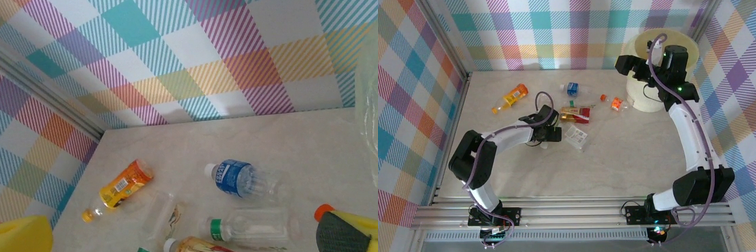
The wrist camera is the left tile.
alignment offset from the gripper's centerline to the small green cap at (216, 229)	Right 57 millimetres; down 277 millimetres
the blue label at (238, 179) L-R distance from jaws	Right 97 millimetres
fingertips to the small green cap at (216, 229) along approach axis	255 millimetres
